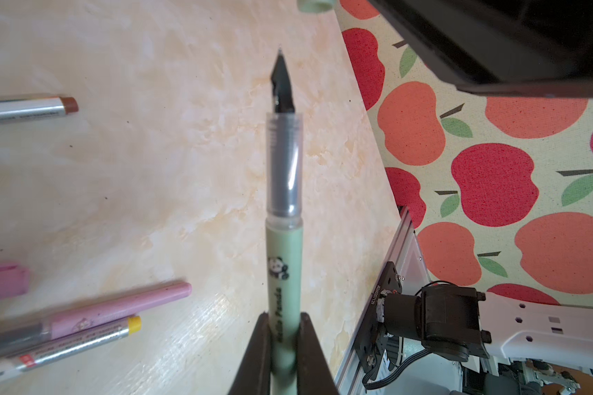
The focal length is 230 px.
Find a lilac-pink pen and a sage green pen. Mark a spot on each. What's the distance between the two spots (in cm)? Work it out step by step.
Lilac-pink pen: pixel (108, 310), depth ≈ 14.6 cm
Sage green pen: pixel (279, 253), depth ≈ 7.0 cm
Gap across the image ≈ 12.0 cm
Depth gap = 14.6 − 7.0 = 7.6 cm
Straight-line distance = √(gap across the image² + depth gap²) = √(12.0² + 7.6²) = 14.2 cm
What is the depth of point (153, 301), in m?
0.165
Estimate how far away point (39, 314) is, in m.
0.132
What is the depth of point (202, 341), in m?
0.193
